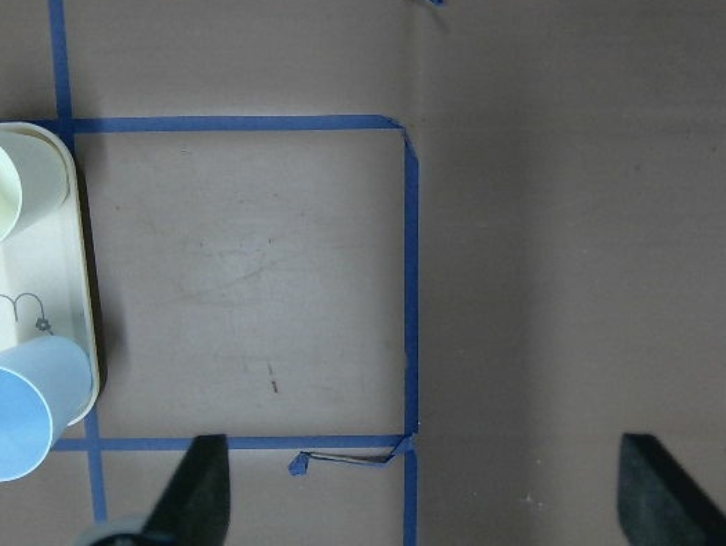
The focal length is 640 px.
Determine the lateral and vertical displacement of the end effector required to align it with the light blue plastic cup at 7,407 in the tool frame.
27.7 centimeters to the left, 10.9 centimeters down
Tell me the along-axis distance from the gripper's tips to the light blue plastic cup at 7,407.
27.7 centimeters
